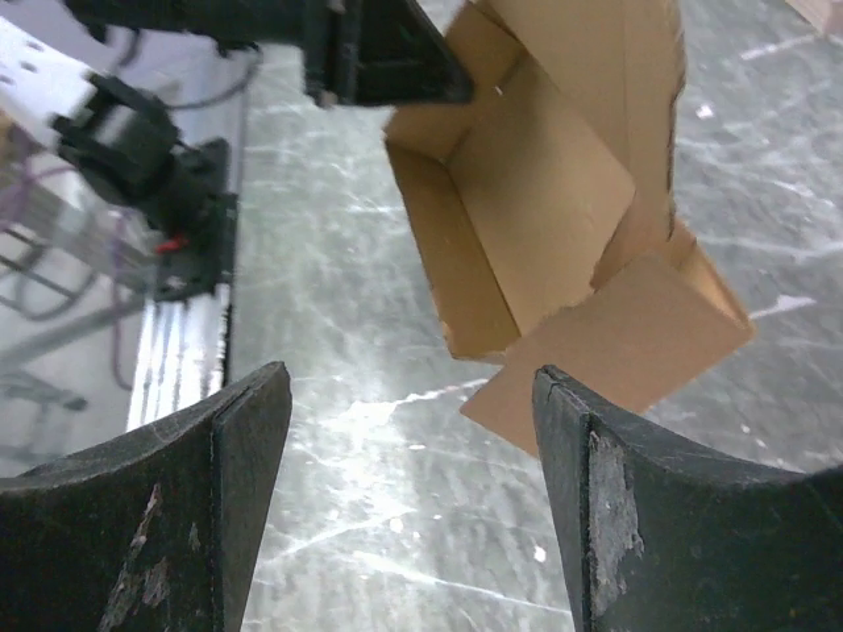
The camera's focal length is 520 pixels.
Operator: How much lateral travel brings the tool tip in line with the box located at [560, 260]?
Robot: 64 mm right.
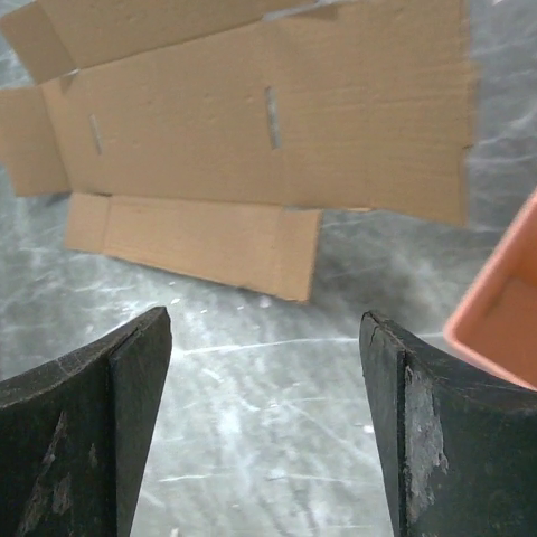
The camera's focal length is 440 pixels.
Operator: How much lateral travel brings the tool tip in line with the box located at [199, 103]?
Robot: 44 mm left.
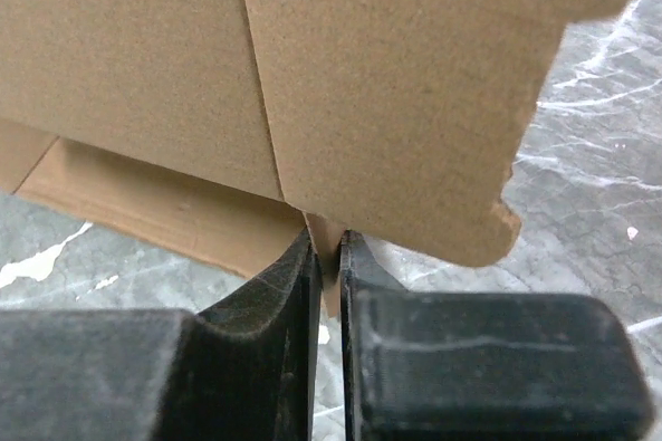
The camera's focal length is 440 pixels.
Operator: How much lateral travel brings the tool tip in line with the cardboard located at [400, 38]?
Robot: 11 mm right.
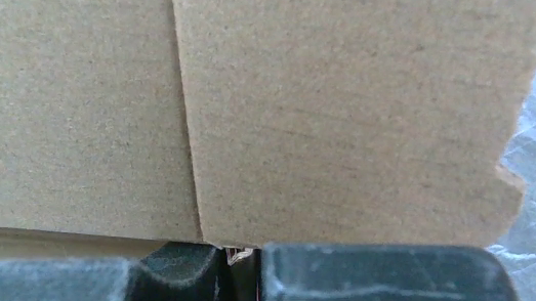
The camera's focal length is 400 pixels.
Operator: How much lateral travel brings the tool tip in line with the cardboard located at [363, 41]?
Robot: 19 mm right.
